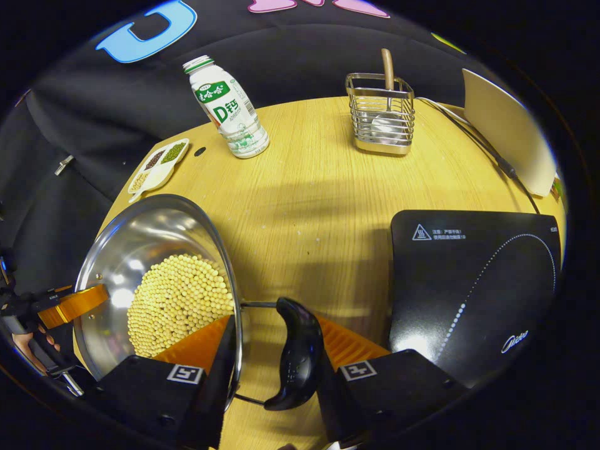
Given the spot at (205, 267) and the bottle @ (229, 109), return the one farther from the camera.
bottle @ (229, 109)
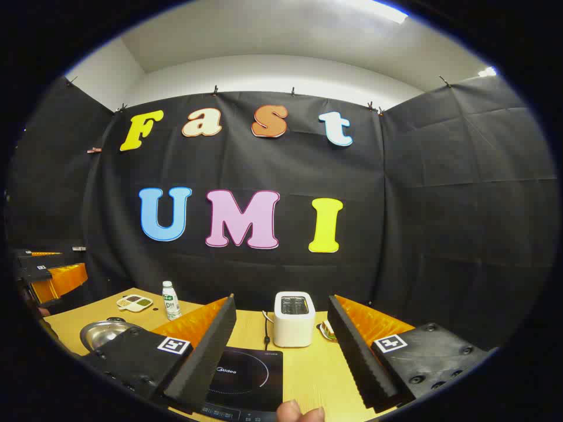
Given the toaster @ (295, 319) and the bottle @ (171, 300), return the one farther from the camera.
bottle
